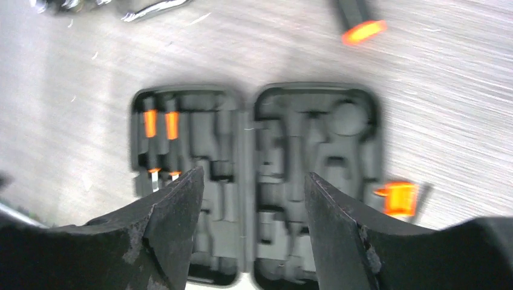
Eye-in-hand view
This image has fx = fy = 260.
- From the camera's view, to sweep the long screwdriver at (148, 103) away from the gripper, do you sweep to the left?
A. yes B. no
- A
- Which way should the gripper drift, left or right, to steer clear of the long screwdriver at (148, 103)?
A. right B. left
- A
